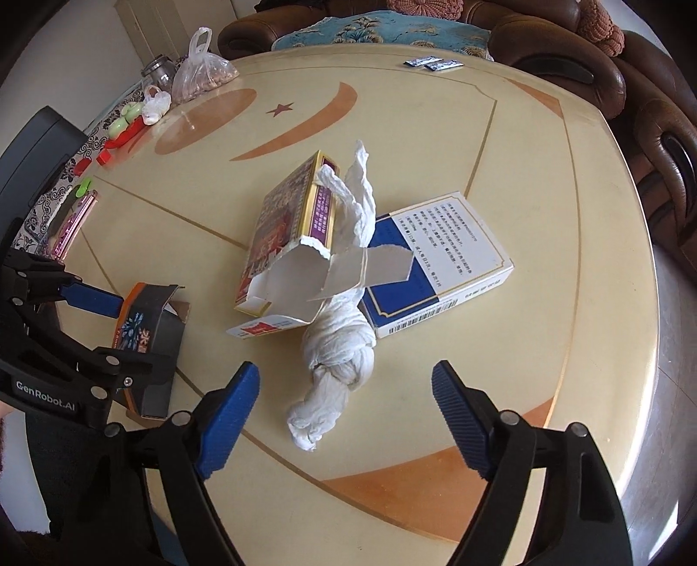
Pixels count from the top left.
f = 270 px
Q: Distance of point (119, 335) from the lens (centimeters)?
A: Relative to the camera, point (119, 335) sits at a depth of 13.8 cm.
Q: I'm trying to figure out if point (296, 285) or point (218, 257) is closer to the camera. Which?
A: Of the two, point (296, 285) and point (218, 257), the one nearest the camera is point (296, 285).
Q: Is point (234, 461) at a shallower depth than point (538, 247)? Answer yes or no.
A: yes
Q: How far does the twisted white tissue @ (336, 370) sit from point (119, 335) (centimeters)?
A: Straight-line distance, point (119, 335) to the twisted white tissue @ (336, 370): 15.9 cm.
